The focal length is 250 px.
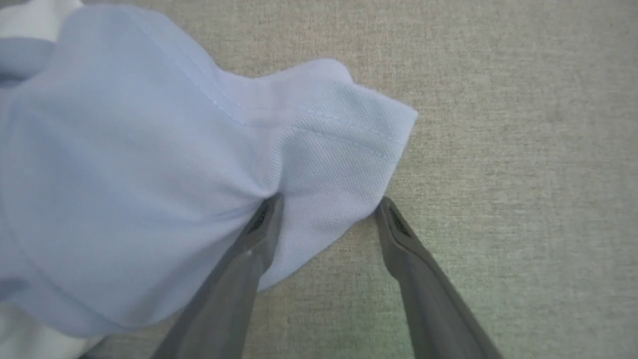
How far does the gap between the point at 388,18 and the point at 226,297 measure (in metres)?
0.13

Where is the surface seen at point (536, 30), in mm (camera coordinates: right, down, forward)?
(102, -69, 110)

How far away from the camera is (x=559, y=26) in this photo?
11.0cm

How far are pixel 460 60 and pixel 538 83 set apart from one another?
3.5cm

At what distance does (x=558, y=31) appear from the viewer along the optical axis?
4.30 inches

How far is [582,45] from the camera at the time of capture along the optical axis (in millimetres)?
107

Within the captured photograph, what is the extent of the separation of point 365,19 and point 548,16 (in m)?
0.09

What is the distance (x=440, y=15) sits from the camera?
0.373 ft

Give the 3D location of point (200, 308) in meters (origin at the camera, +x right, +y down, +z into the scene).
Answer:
(-0.031, 0.034, 0.062)

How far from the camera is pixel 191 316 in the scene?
5.9 centimetres

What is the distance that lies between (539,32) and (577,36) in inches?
0.75

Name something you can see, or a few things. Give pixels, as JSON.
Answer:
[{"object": "blue cloth", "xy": [149, 174]}]

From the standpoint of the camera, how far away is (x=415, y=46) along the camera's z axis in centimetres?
11.2

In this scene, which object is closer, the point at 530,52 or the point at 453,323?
the point at 453,323

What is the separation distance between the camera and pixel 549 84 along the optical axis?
10.5 cm

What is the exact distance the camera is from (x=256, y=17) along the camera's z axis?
117mm
